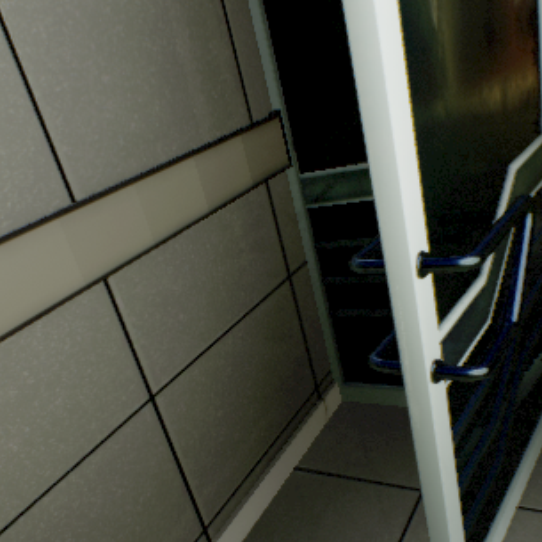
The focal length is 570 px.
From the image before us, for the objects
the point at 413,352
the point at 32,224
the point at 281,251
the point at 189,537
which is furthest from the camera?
the point at 281,251

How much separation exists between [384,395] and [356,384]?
13 centimetres

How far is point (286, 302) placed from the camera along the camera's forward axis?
2106mm

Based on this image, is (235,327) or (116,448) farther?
(235,327)

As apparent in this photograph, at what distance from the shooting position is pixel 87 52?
1393 millimetres

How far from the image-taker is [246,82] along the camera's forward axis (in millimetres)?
1946

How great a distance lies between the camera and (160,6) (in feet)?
5.31

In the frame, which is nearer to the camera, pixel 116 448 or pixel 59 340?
pixel 59 340

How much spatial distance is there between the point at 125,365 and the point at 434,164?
85 centimetres

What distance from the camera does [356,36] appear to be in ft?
3.00

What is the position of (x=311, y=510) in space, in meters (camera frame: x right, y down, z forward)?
(0.14, 0.82, 1.83)

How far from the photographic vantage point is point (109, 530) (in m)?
1.32

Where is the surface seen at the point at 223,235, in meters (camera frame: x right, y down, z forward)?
(-0.15, -0.10, 1.80)

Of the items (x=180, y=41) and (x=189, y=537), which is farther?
(x=180, y=41)

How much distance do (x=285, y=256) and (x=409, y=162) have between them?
3.74 feet

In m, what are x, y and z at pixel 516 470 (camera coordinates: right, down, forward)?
(0.73, 0.61, 1.68)

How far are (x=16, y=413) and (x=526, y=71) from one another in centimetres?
149

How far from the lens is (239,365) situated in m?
1.83

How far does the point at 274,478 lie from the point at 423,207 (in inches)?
48.7

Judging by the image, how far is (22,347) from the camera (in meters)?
1.17

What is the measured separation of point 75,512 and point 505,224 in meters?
1.10

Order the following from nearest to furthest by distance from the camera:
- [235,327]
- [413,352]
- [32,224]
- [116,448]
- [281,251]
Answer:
[413,352] → [32,224] → [116,448] → [235,327] → [281,251]

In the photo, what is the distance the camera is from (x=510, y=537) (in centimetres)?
156
